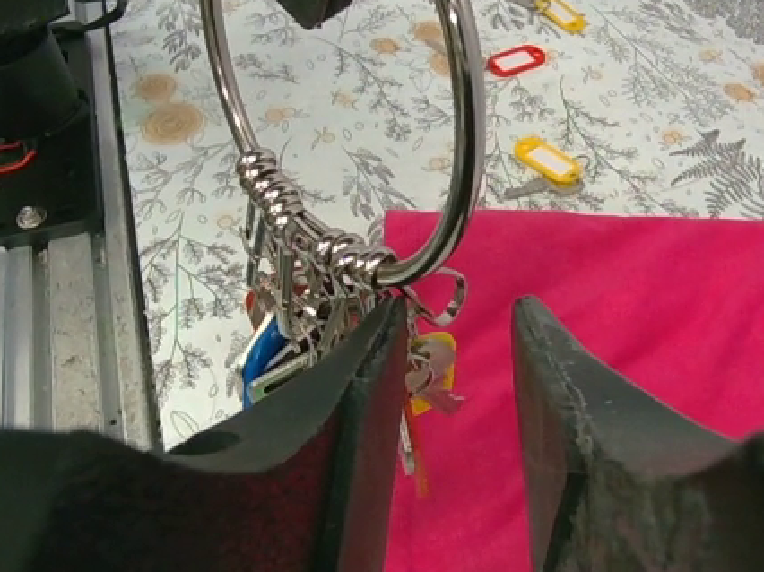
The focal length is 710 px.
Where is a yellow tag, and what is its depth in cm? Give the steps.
Position in the image: (535, 153)
Endpoints: (517, 141), (578, 180)
Size in the image = √((578 - 517)² + (180 - 141)²) = 72 px
Real size ≈ 4.9 cm
Depth = focal length · real size / size in the image = 710 · 4.9 / 72 = 48.3 cm
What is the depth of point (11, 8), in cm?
34.6
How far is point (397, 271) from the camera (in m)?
0.13
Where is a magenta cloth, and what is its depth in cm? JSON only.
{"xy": [757, 325], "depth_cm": 36.3}
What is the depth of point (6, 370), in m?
0.34
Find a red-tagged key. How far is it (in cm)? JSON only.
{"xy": [526, 56], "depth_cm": 52.3}
